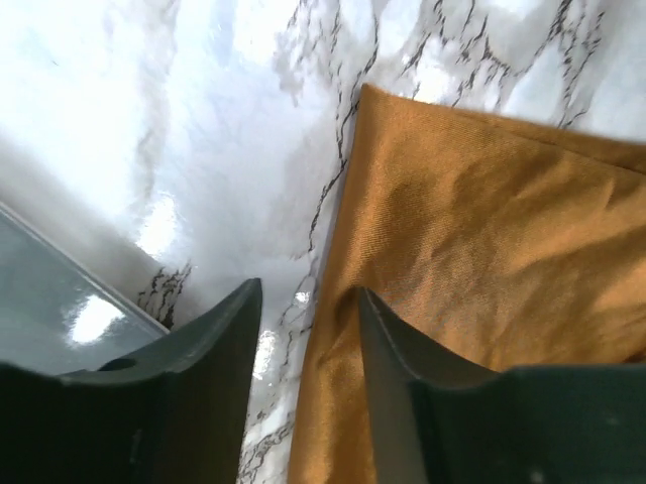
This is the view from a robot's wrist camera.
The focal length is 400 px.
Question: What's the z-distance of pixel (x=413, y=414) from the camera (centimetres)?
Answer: Approximately 6.0 cm

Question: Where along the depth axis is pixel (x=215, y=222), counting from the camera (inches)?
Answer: Approximately 5.7 in

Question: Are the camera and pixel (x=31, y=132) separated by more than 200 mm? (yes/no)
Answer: No

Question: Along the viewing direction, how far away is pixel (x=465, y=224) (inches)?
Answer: Approximately 6.4 in

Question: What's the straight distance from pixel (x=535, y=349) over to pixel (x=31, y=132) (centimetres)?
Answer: Approximately 22.9 cm

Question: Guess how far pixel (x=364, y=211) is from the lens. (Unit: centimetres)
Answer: Approximately 14.8 cm

